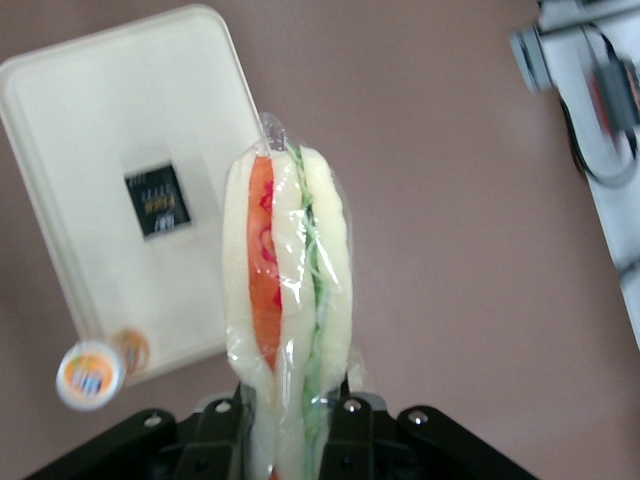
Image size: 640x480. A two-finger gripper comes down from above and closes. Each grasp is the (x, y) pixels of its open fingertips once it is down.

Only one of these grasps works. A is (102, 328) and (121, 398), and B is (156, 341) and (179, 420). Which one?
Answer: A

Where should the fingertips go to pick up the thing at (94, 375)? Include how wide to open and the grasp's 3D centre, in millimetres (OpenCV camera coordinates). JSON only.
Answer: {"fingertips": [[82, 333], [126, 399]], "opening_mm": 79, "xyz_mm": [-219, 125, 380]}

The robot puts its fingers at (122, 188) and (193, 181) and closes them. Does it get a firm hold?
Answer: Yes

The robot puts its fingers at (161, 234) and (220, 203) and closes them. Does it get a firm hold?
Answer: No

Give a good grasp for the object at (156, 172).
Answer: [[131, 213], [197, 191]]

